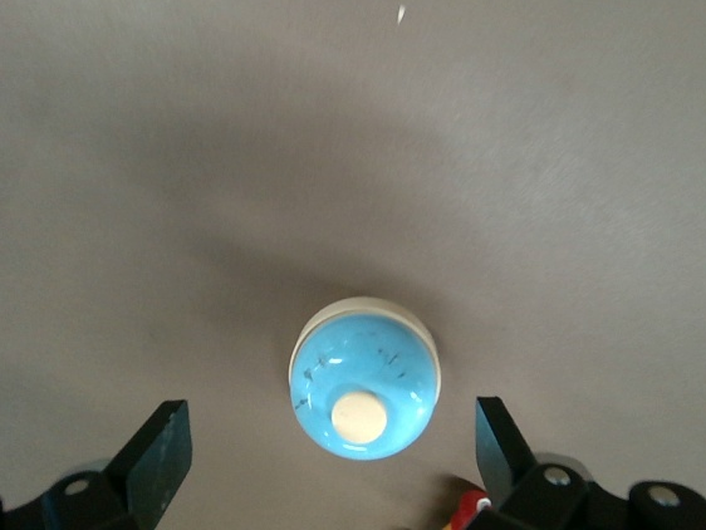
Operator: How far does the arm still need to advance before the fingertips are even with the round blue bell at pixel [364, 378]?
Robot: 0.009 meters
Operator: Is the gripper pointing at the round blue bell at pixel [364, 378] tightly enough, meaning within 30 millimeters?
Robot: Yes
